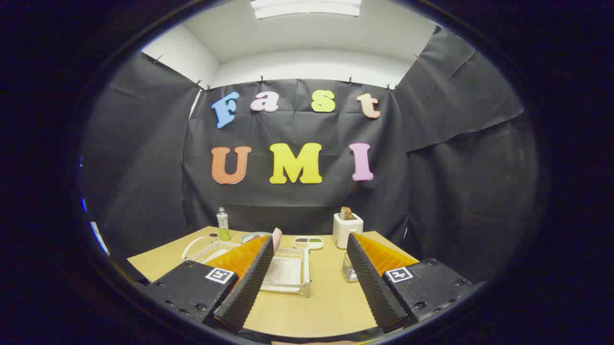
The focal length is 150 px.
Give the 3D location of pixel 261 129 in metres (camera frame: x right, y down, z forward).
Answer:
(-0.349, -0.378, 1.003)

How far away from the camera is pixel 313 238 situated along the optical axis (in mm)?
770

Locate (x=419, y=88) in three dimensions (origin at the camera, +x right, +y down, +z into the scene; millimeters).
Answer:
(767, -714, 701)

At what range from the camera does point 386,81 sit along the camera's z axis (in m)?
1.125

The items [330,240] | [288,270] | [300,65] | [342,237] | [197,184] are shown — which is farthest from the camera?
[300,65]

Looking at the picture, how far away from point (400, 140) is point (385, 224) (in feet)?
2.417

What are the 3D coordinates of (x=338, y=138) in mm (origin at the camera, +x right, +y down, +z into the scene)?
(191, -305, 1035)

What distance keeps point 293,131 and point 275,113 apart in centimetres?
21.8

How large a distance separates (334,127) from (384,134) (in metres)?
0.392

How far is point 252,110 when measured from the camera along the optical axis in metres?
1.007

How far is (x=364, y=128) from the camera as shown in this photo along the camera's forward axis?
1.057 meters

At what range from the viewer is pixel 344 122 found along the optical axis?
1.044 m

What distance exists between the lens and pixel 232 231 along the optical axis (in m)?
0.834

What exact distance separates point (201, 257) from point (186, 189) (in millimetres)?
760

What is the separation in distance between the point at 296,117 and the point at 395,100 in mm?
887

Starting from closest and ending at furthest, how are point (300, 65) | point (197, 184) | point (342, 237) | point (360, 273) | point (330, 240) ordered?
1. point (360, 273)
2. point (342, 237)
3. point (330, 240)
4. point (197, 184)
5. point (300, 65)

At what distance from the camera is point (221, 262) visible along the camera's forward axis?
7.7 cm

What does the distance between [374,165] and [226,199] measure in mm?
1061

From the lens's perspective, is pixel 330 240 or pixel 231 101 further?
pixel 231 101

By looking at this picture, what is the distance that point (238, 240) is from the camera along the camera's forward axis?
0.682 meters

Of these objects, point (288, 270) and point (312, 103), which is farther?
point (312, 103)

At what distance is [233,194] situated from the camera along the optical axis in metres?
0.946

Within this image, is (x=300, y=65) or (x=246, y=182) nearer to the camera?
(x=246, y=182)
